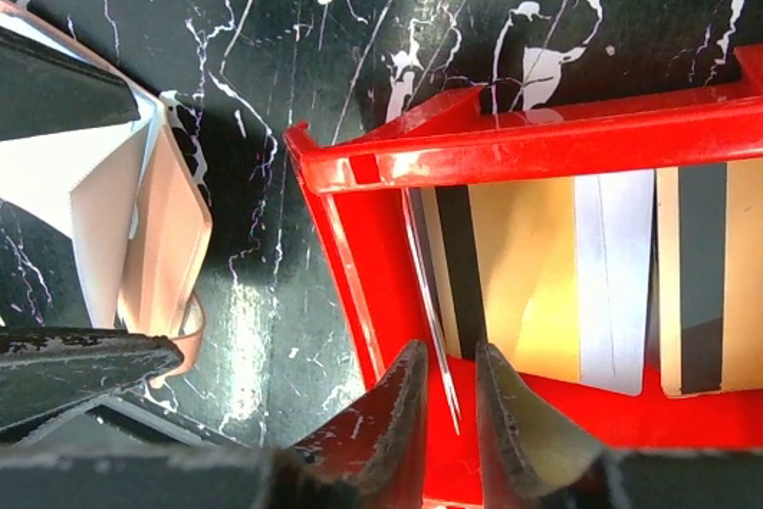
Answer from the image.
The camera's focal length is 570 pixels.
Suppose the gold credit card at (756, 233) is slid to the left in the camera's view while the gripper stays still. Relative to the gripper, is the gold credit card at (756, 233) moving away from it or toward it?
toward it
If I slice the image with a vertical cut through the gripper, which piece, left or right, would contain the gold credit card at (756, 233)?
right
